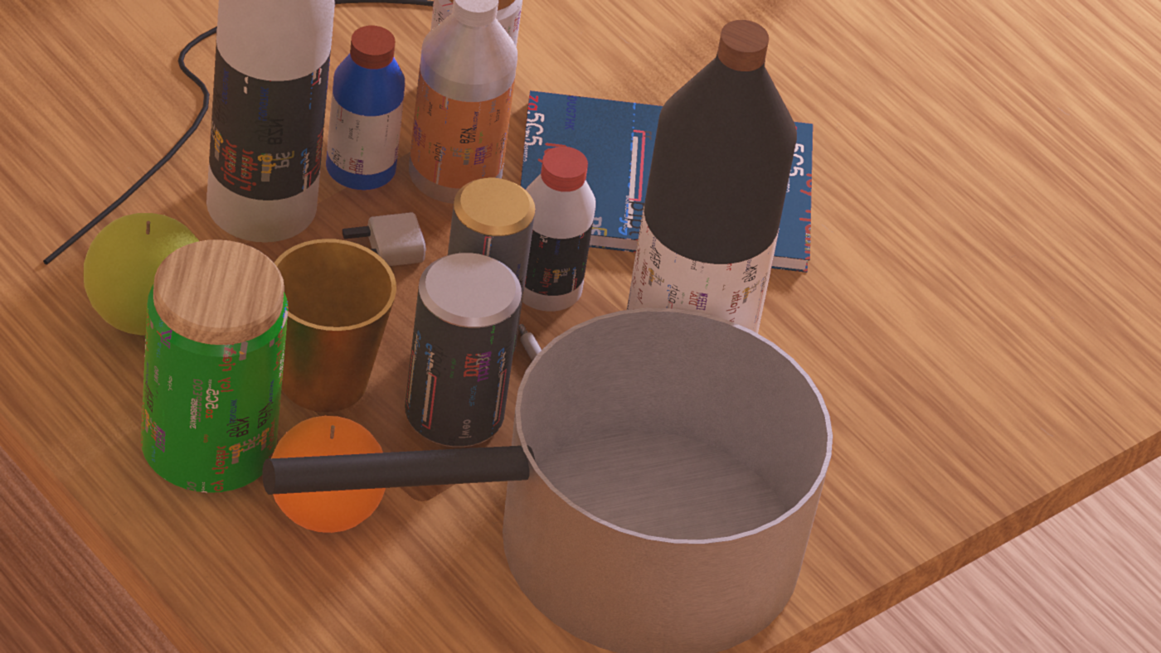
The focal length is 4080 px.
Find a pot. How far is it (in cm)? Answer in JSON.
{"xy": [643, 464], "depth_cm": 267.4}
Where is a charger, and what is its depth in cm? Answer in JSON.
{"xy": [392, 238], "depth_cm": 277.4}
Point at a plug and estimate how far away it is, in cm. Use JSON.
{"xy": [528, 342], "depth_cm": 273.3}
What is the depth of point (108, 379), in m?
2.68
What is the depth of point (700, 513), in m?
2.65
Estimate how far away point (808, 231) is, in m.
2.83
